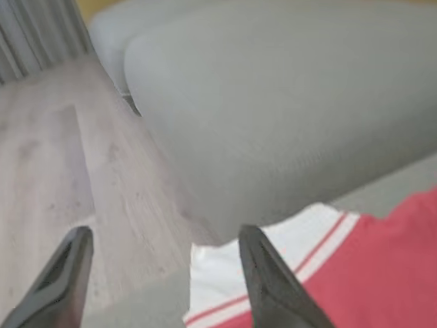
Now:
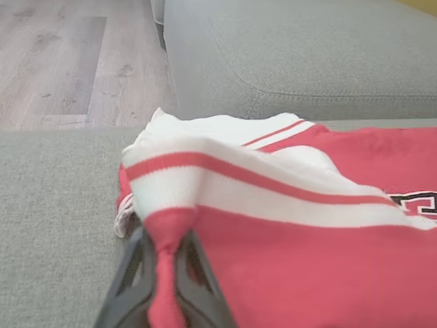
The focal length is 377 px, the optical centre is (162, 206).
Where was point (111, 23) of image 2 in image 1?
[80, 109]
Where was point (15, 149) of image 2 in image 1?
out of view
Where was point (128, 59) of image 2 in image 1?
[110, 139]
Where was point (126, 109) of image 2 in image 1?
[130, 192]
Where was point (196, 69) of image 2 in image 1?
[192, 147]
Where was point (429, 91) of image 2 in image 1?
out of view
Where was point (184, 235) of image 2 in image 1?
out of view
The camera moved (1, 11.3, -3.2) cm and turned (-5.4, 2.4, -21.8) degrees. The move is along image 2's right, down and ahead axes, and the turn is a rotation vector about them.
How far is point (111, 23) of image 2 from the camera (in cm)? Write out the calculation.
Match in image 1: (80, 109)
Lens distortion: small
Without the rotation = (80, 109) rotated by (5.4, -2.4, 21.8) degrees = (111, 42)
Shift in y = 42 - 23 = 19 px
Pixels from centre = 42 - 206 = -164 px
Depth = (focal length * move down - pixels from centre * move ahead) / shift = (377 * 11.3 - (-164) * (-3.2)) / 19 = (4260.1 - 524.8) / 19 = 3735.3 / 19 = 196.6 cm
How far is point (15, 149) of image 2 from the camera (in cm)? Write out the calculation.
Match in image 1: out of view, so can't triangulate
Estimated depth: about 30.3 cm
